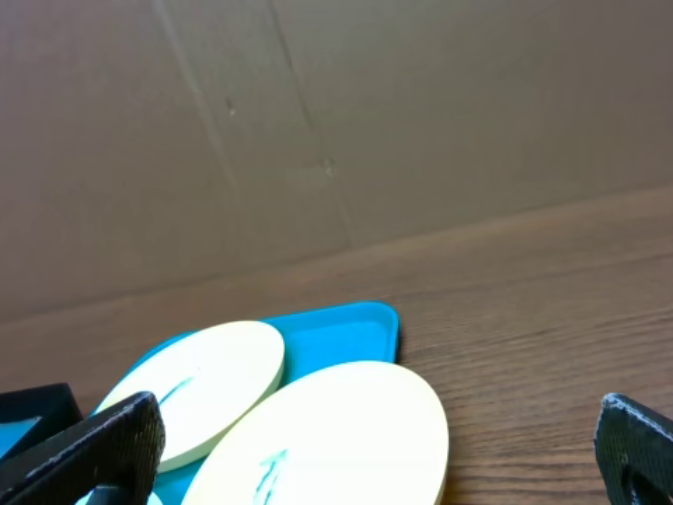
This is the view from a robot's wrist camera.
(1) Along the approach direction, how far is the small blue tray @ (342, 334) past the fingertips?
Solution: 12.1 in.
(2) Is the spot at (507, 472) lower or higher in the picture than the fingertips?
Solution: The spot at (507, 472) is lower in the picture.
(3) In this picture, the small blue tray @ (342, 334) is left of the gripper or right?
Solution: Left, as far as I can tell.
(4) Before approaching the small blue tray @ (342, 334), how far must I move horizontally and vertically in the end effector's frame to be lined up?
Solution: Move the gripper 1.4 in left and 7.6 in down.
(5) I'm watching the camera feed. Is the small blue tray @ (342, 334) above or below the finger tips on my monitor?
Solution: In the photo, the small blue tray @ (342, 334) is above the finger tips.
